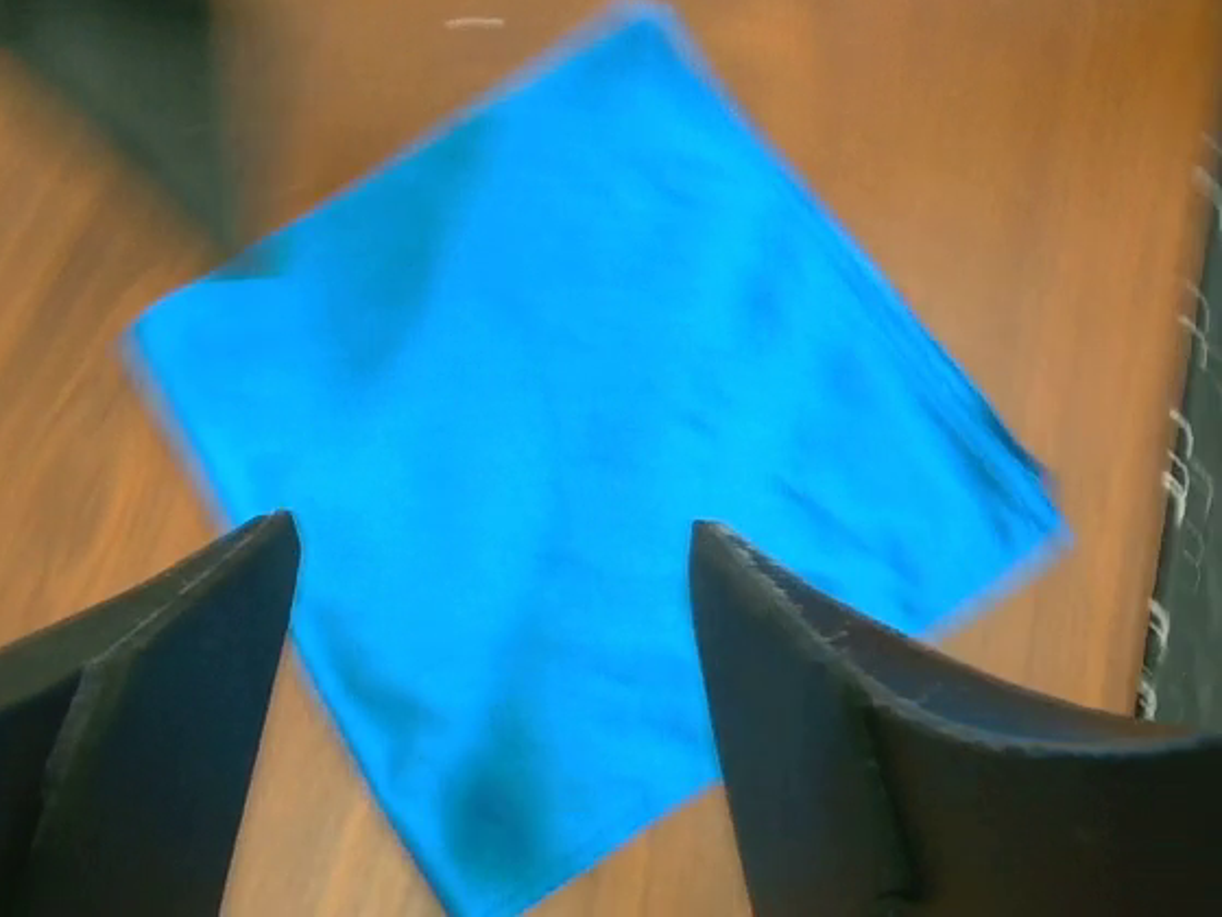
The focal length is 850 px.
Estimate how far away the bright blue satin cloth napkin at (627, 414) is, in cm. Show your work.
True span: about 24.4 cm
Endpoints: (295, 636), (863, 257)
Span in pixels = sqrt((863 - 295)^2 + (636 - 257)^2) = 683 px
Depth = focal length * true span / span in pixels = 850 * 24.4 / 683 = 30.4 cm
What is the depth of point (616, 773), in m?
0.272
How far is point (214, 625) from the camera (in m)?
0.110
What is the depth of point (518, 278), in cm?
32.1
